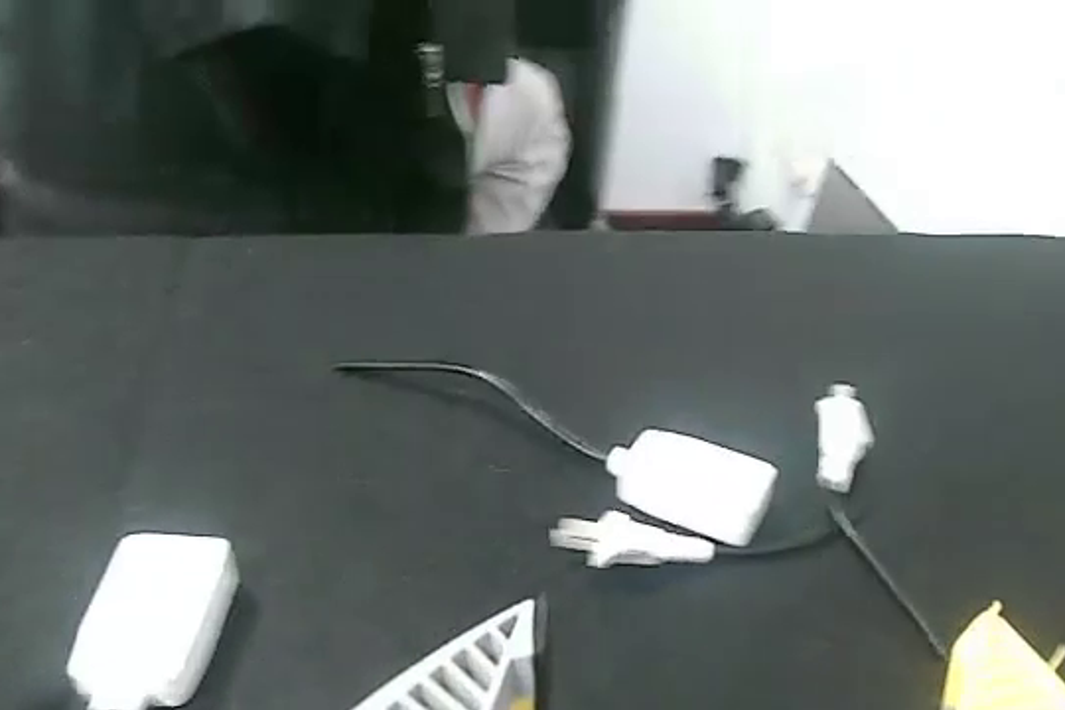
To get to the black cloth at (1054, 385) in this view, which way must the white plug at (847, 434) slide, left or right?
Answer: right
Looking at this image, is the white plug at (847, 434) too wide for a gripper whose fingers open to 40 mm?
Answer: no
